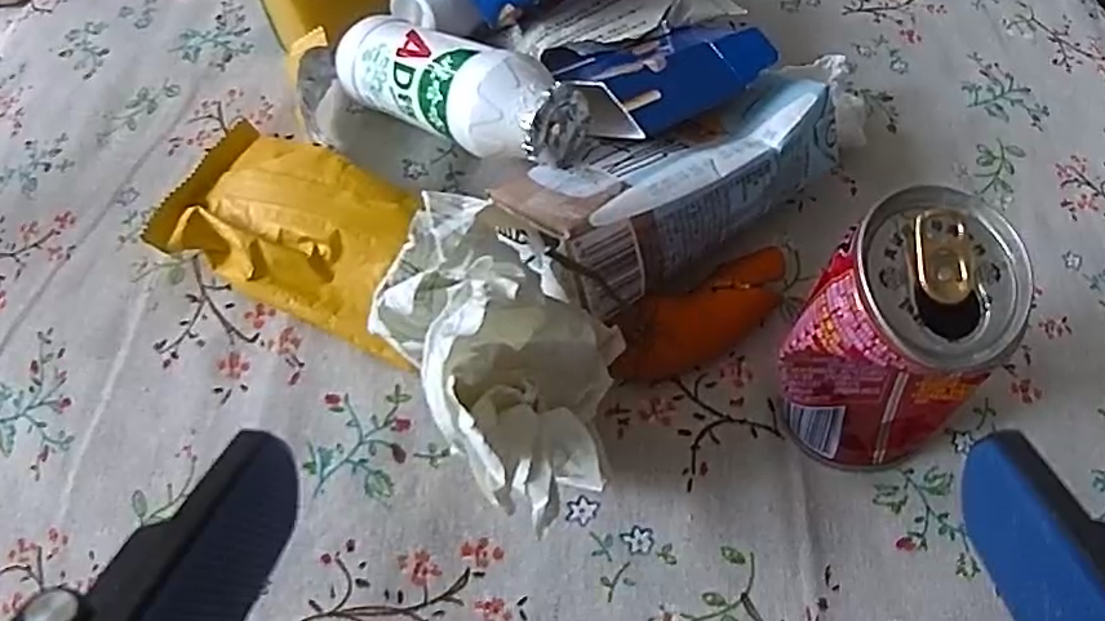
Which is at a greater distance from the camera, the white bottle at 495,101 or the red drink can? The white bottle.
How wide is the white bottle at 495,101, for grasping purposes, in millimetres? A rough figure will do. 33 millimeters.
